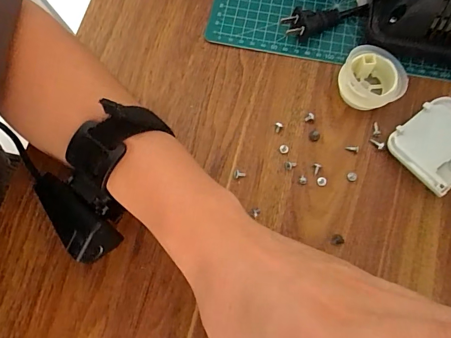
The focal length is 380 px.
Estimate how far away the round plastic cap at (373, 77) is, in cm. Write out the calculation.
Edges: (337, 78), (408, 78)
Real span ≈ 5.9 cm
Span in the image = 408 − 337 = 71 px
Distance = focal length × real span ÷ span in the image = 380 × 5.9 ÷ 71 = 31.6 cm
